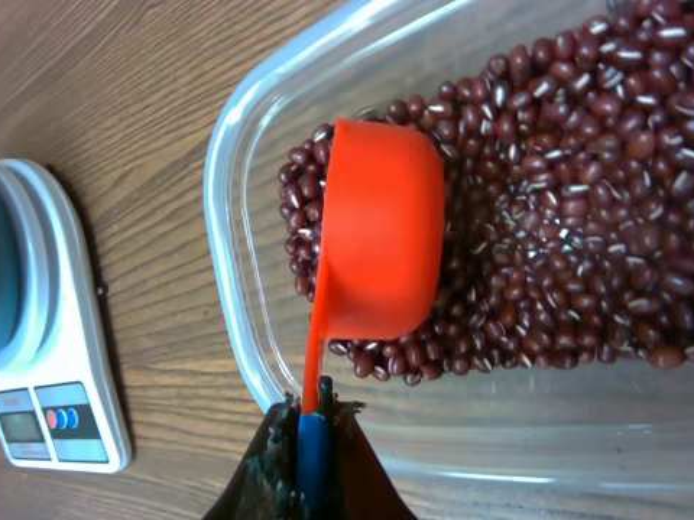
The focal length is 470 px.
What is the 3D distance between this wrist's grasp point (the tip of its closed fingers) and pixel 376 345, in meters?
0.064

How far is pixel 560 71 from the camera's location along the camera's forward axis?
0.127 m

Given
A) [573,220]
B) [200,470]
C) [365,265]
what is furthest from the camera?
[200,470]

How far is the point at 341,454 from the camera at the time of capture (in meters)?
0.070

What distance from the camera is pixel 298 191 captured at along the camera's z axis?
0.503ft

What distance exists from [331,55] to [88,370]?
252 mm

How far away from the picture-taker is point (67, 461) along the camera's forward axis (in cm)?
31.1

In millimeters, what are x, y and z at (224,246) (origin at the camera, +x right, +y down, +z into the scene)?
(-37, -4, 142)

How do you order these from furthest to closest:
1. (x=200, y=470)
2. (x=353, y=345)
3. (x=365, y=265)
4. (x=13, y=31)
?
(x=13, y=31)
(x=200, y=470)
(x=353, y=345)
(x=365, y=265)

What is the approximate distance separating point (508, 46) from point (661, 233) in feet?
0.271

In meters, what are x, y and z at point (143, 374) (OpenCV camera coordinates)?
(-0.126, 0.071, 0.285)

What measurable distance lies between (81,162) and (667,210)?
320mm

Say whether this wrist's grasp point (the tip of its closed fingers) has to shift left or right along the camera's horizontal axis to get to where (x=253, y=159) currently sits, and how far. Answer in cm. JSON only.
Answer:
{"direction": "left", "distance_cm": 2.4}

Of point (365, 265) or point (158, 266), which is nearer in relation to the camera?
point (365, 265)

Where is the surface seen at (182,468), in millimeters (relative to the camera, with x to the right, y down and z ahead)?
(-97, 124, 273)

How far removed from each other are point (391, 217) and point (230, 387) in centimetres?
17.3

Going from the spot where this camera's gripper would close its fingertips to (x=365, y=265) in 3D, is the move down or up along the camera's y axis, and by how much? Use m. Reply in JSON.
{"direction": "up", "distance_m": 0.033}

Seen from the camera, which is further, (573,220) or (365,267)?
(573,220)

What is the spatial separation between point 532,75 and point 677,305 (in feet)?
0.233

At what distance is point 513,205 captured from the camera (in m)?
0.143

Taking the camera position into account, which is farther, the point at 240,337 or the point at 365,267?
the point at 240,337

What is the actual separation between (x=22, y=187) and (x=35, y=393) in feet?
0.470

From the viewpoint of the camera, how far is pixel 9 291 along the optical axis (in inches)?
10.32

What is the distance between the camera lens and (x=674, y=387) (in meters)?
0.150

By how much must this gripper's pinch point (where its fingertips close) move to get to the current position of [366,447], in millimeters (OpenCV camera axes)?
(8, -5, -22)

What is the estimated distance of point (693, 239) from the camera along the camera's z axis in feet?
0.392

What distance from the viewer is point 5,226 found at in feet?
0.865
